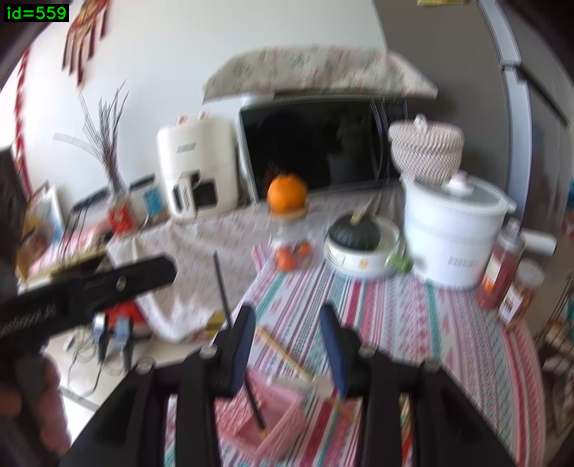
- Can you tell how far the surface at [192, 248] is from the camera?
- 623 mm
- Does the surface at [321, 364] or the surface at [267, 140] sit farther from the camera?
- the surface at [267, 140]
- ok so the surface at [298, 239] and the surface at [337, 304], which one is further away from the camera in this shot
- the surface at [298, 239]
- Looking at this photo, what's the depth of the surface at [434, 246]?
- 328 mm
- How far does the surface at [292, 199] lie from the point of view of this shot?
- 428 mm
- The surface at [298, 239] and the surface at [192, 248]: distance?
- 343 mm
